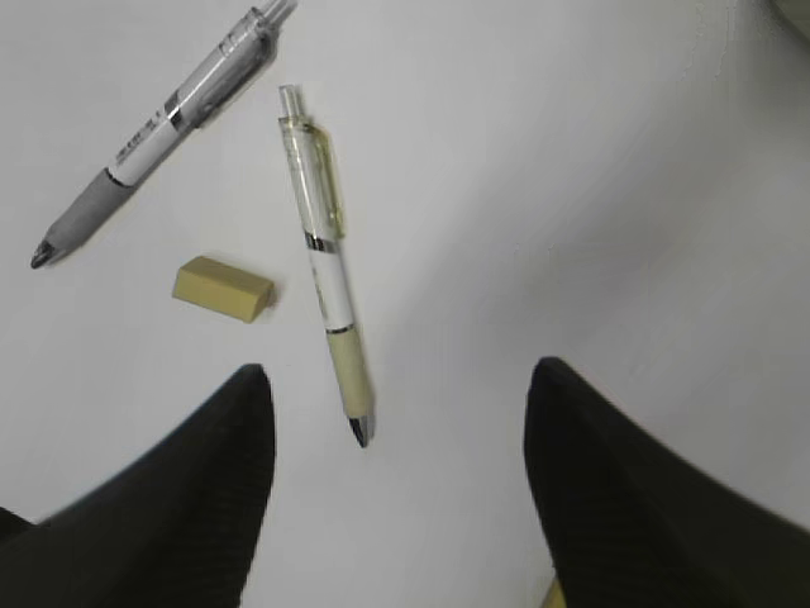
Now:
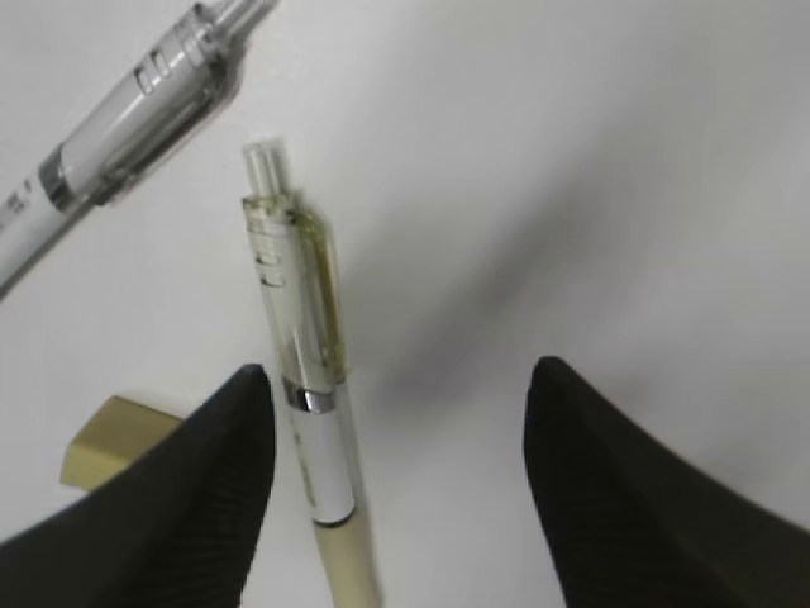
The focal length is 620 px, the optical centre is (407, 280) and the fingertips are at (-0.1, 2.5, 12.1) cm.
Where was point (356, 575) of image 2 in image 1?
[353, 370]
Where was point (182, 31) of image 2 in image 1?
[246, 21]
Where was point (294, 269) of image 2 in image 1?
[309, 159]
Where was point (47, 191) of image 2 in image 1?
[169, 117]
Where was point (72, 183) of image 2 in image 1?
[183, 111]
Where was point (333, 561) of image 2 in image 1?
[338, 357]
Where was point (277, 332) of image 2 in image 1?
[301, 201]
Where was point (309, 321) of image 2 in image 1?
[320, 196]
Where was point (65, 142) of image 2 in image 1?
[179, 88]
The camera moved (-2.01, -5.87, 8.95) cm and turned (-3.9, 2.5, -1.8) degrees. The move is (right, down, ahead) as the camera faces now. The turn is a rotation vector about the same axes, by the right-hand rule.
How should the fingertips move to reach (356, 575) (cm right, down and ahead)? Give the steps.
Match in image 1: (353, 370)
Lens distortion: small
With the camera's turn undone = (353, 370) rotated by (3.9, -2.5, 1.8) degrees = (324, 325)
Disparity in y = 325 - 575 = -250 px
Pixels from centre = 325 - 280 = 45 px
Depth = (focal length * move down - pixels from centre * move ahead) / disparity = (620 * (-5.87) - 45 * 8.95) / (-250) = (-3639.4 - 402.75) / (-250) = -4042.15 / (-250) = 16.2 cm
Right of the camera = (x - centre x) * depth / focal length = (356 - 407) * 16.2 / 620 = -1.3 cm
Down from the camera = (y - centre y) * depth / focal length = (575 - 280) * 16.2 / 620 = 7.7 cm
Offset = (right, down, depth) - fingertips = (-1.3, 7.7, 16.2) - (-0.1, 2.5, 12.1) = (-1.2, 5.2, 4.1) cm
If I closed now, would that point be between the fingertips? no
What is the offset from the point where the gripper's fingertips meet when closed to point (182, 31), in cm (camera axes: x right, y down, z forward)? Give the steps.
Match in image 1: (246, 21)
Lens distortion: small
With the camera's turn undone = (246, 21) rotated by (3.9, -2.5, 1.8) degrees = (220, -39)
Disparity in y = -39 - 31 = -70 px
Pixels from centre = -39 - 280 = -319 px
Depth = (focal length * move down - pixels from centre * move ahead) / disparity = (620 * (-5.87) - (-319) * 8.95) / (-70) = (-3639.4 - (-2855.05)) / (-70) = -784.35 / (-70) = 11.2 cm
Right of the camera = (x - centre x) * depth / focal length = (182 - 407) * 11.2 / 620 = -4.1 cm
Down from the camera = (y - centre y) * depth / focal length = (31 - 280) * 11.2 / 620 = -4.5 cm
Offset = (right, down, depth) - fingertips = (-4.1, -4.5, 11.2) - (-0.1, 2.5, 12.1) = (-4.0, -7.0, -0.9) cm
If I closed now, would that point be between the fingertips? no
